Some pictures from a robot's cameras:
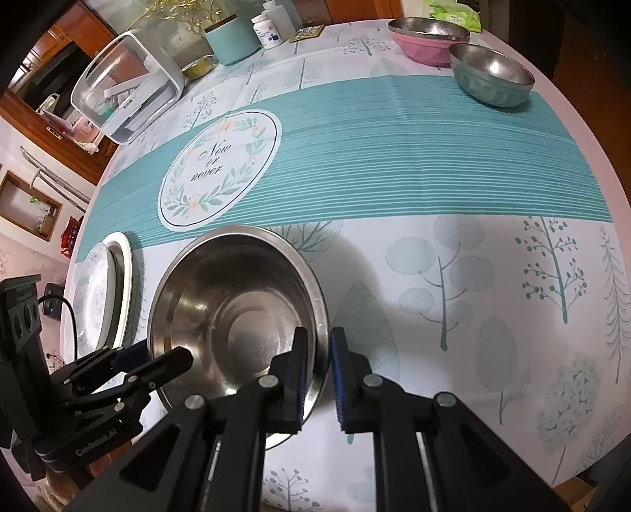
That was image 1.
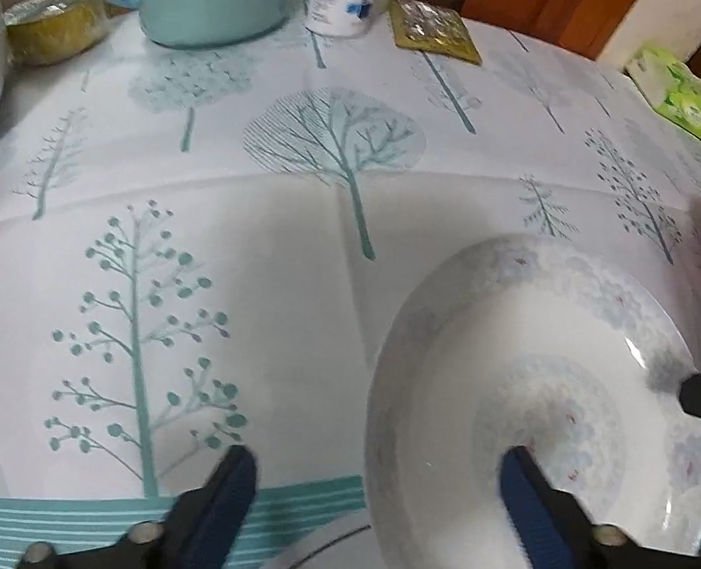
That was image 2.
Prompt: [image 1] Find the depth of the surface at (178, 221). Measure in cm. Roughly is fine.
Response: 26cm

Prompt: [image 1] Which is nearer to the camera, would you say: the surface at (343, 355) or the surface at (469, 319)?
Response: the surface at (343, 355)

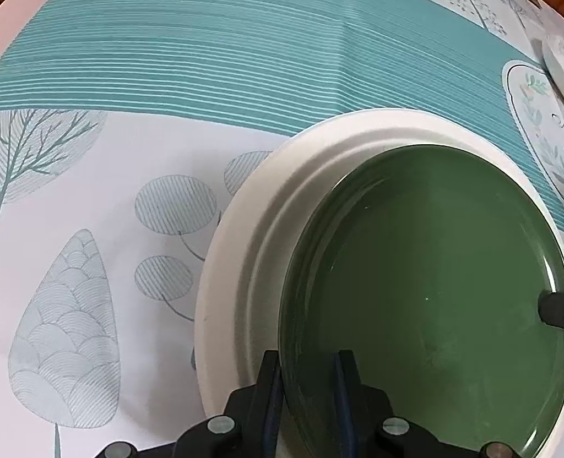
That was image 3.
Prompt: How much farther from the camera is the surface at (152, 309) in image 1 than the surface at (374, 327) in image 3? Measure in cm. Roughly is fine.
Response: 3cm

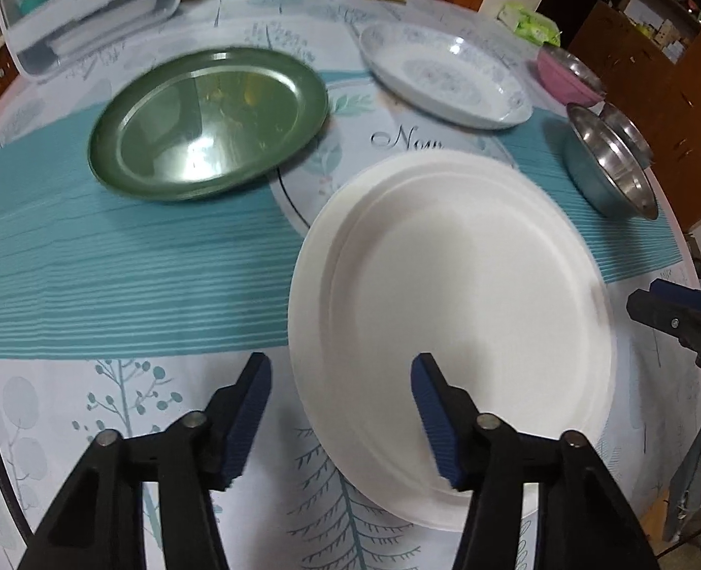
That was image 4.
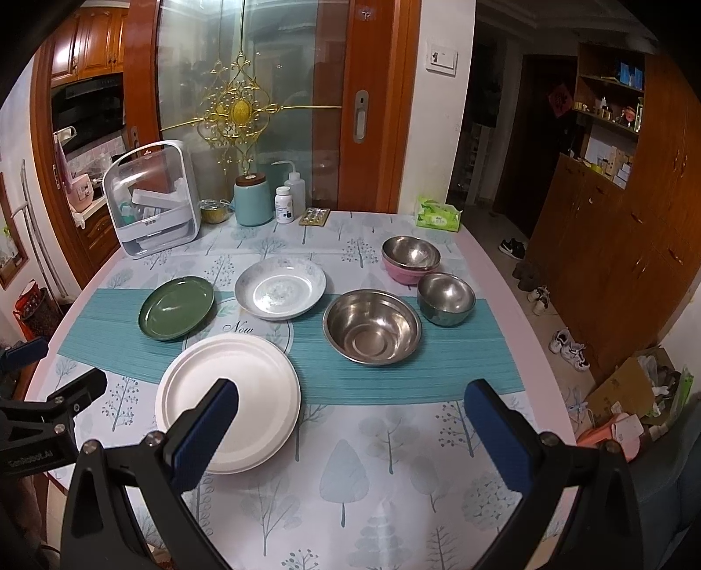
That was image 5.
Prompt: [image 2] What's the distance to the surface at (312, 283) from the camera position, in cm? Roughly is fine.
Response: 17cm

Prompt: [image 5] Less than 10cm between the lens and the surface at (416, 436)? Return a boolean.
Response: false

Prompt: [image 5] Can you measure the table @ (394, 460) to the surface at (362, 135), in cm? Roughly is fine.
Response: 77cm

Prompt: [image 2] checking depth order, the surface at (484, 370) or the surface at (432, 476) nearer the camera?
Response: the surface at (432, 476)

